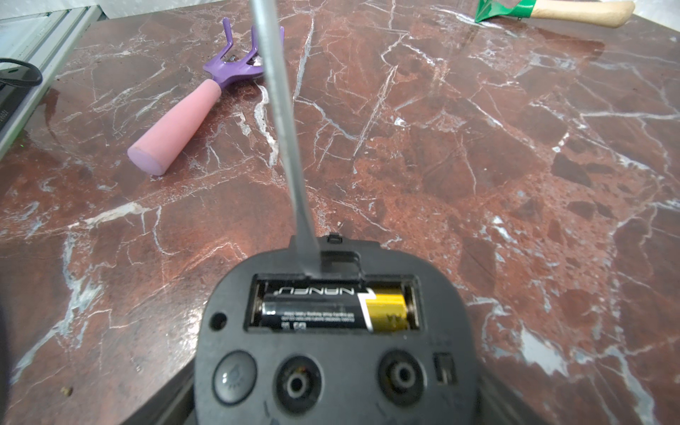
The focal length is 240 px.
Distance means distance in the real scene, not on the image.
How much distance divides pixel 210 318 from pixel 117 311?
11.8 cm

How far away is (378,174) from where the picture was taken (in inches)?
7.08

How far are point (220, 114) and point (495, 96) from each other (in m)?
0.261

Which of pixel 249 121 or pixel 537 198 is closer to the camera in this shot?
pixel 537 198

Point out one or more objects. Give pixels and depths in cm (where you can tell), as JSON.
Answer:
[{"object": "pink handle", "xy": [176, 120], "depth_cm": 19.4}, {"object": "alarm", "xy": [330, 367]}, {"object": "black battery", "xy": [330, 309]}]

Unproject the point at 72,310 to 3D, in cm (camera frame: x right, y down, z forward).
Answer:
(-15.0, 5.2, 13.7)

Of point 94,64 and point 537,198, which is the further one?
point 94,64

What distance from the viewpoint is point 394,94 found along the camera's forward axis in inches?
9.19

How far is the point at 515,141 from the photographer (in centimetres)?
19.1

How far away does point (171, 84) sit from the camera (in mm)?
263

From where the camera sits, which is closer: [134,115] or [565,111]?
[565,111]

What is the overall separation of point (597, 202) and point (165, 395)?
24.3 cm

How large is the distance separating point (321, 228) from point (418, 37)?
276 millimetres

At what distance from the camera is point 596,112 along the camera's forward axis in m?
0.205

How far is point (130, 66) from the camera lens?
291 mm

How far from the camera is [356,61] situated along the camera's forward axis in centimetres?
26.9

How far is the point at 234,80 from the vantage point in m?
0.250

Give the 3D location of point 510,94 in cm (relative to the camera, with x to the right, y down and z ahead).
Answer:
(16.8, -10.4, 22.3)
